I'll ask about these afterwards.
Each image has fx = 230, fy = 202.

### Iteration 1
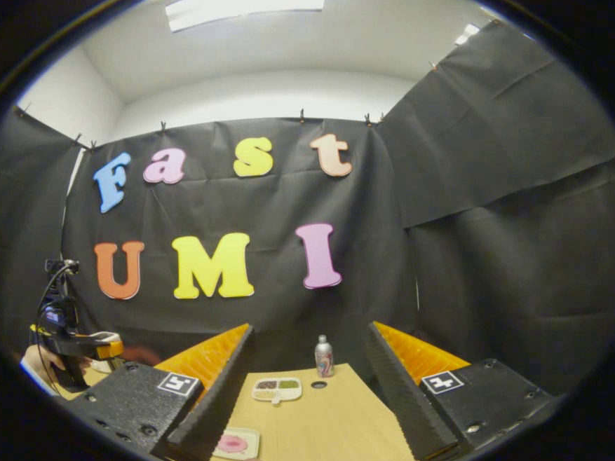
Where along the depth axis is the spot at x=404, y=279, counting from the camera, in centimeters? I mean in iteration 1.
94.8cm
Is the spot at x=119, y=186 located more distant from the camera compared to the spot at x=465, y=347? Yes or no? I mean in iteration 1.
Yes

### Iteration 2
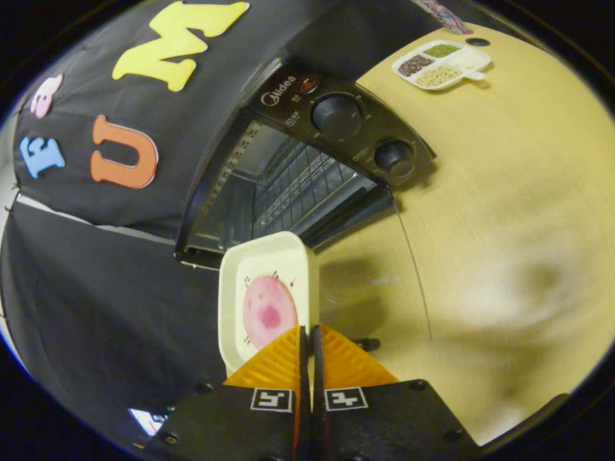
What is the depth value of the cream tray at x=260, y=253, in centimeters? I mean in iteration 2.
21.1cm
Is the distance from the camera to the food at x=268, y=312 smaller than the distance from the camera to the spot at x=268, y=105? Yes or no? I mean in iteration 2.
No
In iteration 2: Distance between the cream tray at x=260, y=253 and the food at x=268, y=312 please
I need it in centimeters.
6.5cm
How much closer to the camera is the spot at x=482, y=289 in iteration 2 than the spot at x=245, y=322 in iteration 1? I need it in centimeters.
68.0cm
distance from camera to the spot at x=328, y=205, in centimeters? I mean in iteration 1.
100.8cm
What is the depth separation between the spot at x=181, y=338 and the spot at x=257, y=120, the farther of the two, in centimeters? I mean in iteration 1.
35.7cm
